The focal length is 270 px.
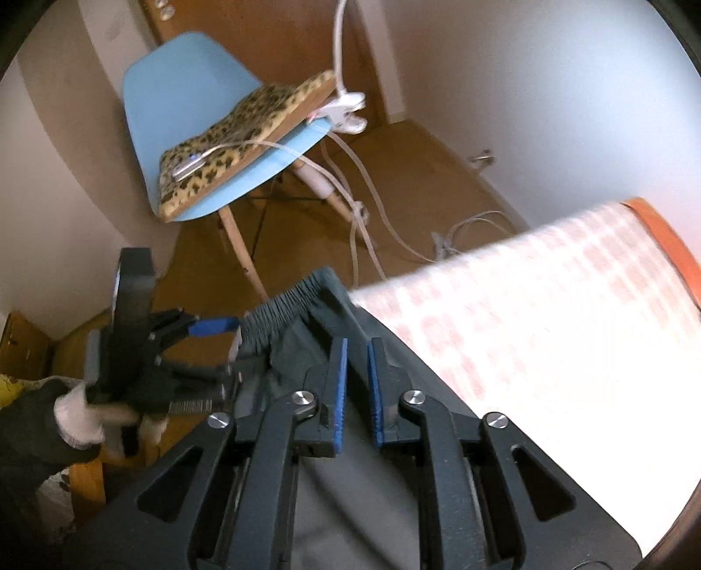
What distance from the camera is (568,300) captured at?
0.587ft

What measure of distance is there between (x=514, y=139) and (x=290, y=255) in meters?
0.773

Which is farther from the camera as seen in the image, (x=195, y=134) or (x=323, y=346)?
(x=195, y=134)

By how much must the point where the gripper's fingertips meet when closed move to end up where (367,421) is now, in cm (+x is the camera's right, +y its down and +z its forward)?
(0.8, 5.0, 2.8)

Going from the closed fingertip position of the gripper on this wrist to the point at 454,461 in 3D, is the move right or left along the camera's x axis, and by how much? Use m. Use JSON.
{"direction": "right", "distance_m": 0.024}

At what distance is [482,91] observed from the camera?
1.776 feet

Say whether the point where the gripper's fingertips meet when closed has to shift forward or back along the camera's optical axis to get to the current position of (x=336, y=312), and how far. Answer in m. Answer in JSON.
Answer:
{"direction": "forward", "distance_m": 0.067}

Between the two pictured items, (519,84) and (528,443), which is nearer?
(528,443)

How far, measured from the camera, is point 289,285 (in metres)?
0.796

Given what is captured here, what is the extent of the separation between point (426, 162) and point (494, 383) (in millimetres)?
1070

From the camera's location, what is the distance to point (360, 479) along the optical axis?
137 mm

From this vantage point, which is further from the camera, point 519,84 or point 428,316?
point 519,84

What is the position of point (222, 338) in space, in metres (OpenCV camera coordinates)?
(-0.426, 0.168, 0.788)

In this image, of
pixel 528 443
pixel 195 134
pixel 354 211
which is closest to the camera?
pixel 528 443

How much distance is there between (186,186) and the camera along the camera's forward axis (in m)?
0.335

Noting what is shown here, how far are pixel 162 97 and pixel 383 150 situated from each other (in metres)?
1.001

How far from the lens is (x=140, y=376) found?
155 mm

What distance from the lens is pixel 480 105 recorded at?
0.587m

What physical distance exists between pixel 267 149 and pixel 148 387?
41.5 centimetres

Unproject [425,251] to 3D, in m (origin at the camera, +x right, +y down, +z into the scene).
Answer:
(0.208, -0.102, 0.749)

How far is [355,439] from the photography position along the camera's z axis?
15.2cm

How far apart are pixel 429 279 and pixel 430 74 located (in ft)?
3.146

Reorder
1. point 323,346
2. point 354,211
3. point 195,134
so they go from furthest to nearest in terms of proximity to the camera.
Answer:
point 354,211 → point 195,134 → point 323,346

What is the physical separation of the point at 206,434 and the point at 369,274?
27.31 inches

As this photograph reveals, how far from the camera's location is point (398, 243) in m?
0.791

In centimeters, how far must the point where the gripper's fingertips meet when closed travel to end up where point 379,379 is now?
3.6

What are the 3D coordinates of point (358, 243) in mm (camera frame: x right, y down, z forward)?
(15, -133, 827)
